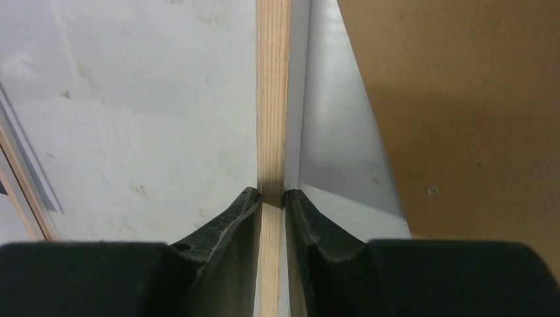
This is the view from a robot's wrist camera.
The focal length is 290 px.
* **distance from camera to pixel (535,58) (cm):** 9.5
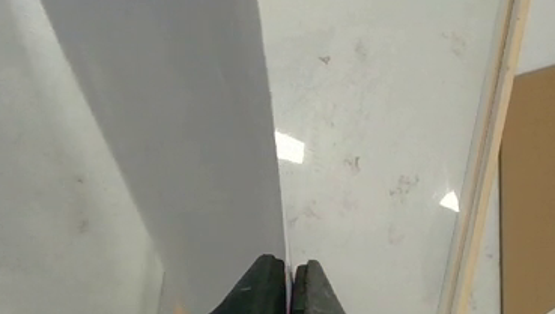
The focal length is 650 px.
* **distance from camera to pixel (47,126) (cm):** 41.8
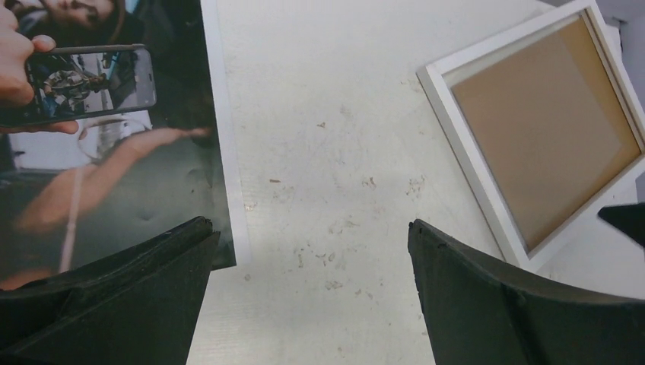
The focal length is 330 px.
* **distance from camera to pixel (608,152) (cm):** 60.3
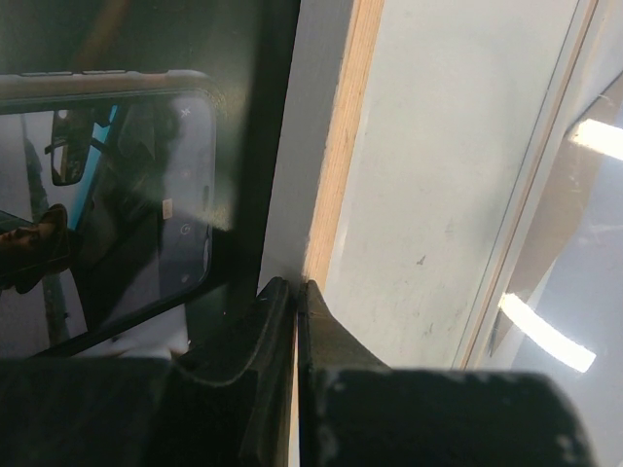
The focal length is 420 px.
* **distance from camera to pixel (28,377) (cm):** 3.3
